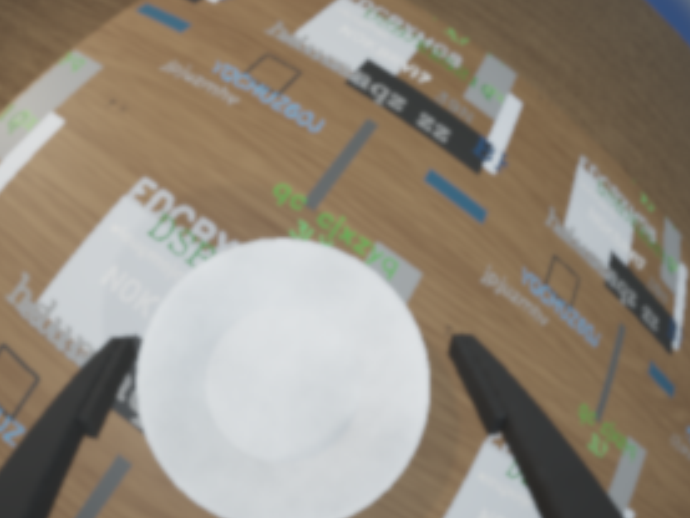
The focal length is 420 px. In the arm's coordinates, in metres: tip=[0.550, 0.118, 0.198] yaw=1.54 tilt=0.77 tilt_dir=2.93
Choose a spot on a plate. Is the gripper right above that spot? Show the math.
Plate: pixel (282, 384)
Going straight down, the gripper lands at: (249, 378)
Gap right in the image ≈ 0.016 m
Gap up in the image ≈ -0.004 m
Image right, in the arm's axes = (cos(yaw), sin(yaw)) = (cos(1.54), sin(1.54)) = (0.031, 1.000)
Image up, in the arm's axes = (-sin(yaw), cos(yaw)) = (-1.000, 0.031)
Move = gap right × image right + gap up × image up = 0.016 × (0.031, 1.000) + (-0.004) × (-1.000, 0.031) = (0.004, 0.016) m
Target = tip + move = (0.550, 0.118) + (0.004, 0.016) = (0.554, 0.134) m
Length of the move = √(0.004² + 0.016²) = 0.016 m
Lined up (within 0.02 m)? 0.016 < 0.02, so yes
